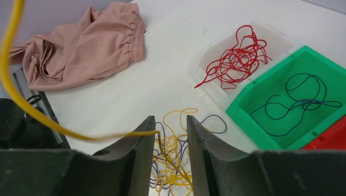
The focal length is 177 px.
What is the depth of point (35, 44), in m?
0.536
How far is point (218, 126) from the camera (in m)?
0.357
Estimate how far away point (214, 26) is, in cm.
50.2
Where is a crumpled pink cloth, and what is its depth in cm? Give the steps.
Position in the image: (81, 53)
Endpoints: (26, 78), (142, 20)
Size in pixels = sqrt((142 - 26)^2 + (78 - 20)^2) = 130 px
True size: about 37.7 cm
Distance = focal length * true size / size in pixels = 177 * 37.7 / 130 = 51.3 cm
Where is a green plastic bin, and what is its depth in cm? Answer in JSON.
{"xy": [245, 102], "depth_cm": 32.5}
